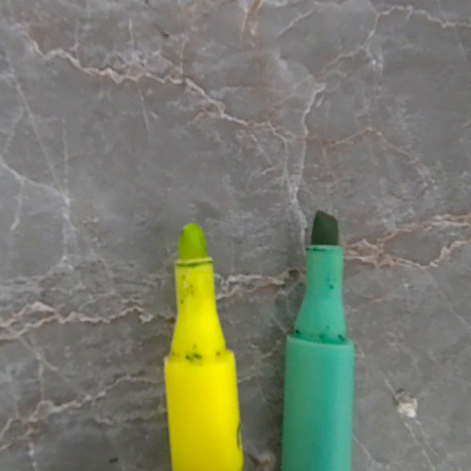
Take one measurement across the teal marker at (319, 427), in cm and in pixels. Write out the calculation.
Physical size ≈ 1.4 cm
Opposite edges: (284, 426), (352, 428)
Size in pixels = √((352 − 284)² + (428 − 426)²) = 68 px
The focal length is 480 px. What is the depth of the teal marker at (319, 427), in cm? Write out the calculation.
Distance from the camera = focal length × physical size ÷ size in pixels = 480 × 1.4 ÷ 68 = 9.9 cm
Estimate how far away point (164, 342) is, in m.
0.106
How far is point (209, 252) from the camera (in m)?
0.108
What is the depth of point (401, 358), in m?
0.119
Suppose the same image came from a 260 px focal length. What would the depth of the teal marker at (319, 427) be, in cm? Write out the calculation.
Distance from the camera = focal length × physical size ÷ size in pixels = 260 × 1.4 ÷ 68 = 5.4 cm
